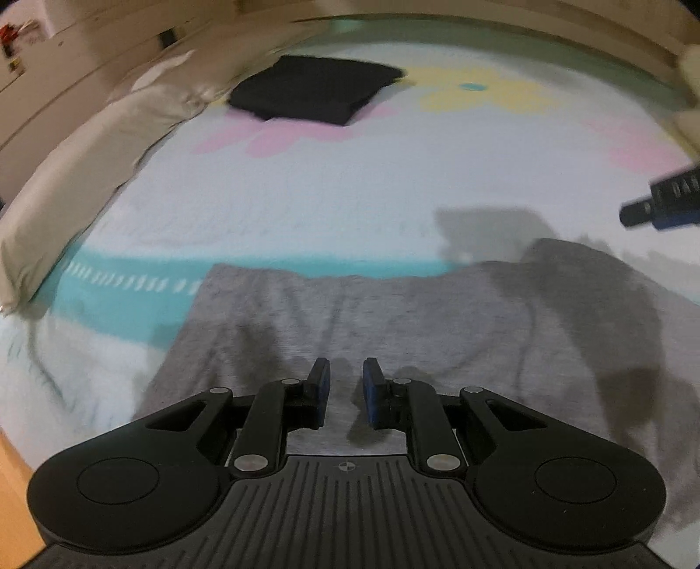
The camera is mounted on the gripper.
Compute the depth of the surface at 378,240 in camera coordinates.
296 mm
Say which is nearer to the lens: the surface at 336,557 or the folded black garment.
the surface at 336,557
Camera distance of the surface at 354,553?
41 mm
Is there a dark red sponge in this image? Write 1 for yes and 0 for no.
0
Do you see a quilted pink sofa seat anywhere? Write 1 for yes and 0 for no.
0
